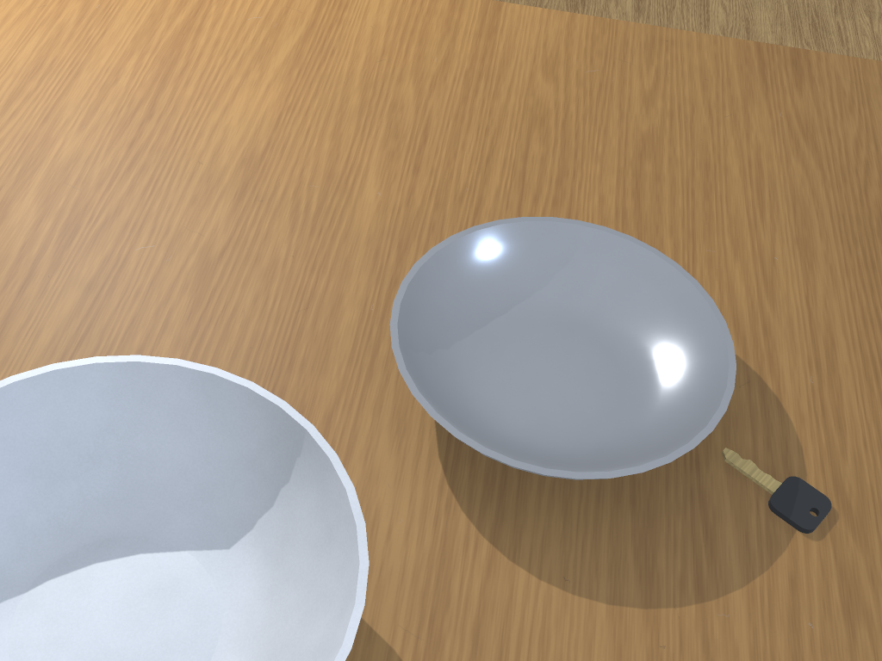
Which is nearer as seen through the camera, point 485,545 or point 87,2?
point 485,545

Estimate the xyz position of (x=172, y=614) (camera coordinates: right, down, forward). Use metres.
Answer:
(-0.092, 0.097, 0.372)

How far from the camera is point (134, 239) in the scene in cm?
49.6

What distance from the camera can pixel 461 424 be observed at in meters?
0.42

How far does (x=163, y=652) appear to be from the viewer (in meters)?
0.36

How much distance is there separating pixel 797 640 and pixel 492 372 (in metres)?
0.16

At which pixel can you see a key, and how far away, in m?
[785,495], 0.429 m

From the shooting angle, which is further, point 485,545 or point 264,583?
point 485,545

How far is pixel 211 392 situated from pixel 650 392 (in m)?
0.18

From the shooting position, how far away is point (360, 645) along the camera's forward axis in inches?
14.75

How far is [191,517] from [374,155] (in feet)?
0.75

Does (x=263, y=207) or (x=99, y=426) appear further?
(x=263, y=207)

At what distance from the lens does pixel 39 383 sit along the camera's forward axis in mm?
383

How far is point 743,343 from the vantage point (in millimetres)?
486

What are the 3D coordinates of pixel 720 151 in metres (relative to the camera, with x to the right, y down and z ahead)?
(0.149, -0.096, 0.579)

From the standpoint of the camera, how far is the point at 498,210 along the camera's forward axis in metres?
0.53

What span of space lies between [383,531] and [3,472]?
0.449 feet

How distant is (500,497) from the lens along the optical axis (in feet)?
1.38
